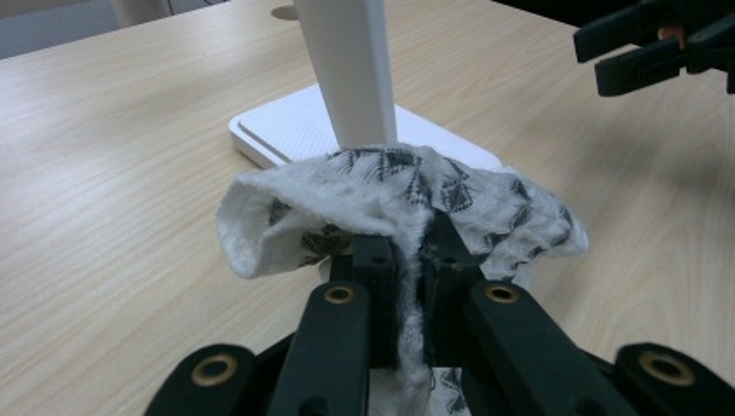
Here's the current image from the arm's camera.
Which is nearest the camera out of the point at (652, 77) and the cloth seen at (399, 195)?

The cloth seen at (399, 195)

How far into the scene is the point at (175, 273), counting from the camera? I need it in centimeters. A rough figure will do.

About 20 cm

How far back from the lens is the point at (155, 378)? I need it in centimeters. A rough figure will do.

About 17 cm

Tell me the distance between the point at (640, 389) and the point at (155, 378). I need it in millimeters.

About 182 mm

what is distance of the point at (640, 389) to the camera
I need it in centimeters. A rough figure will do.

About 5 cm

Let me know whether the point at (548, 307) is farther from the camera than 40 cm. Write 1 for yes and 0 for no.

0

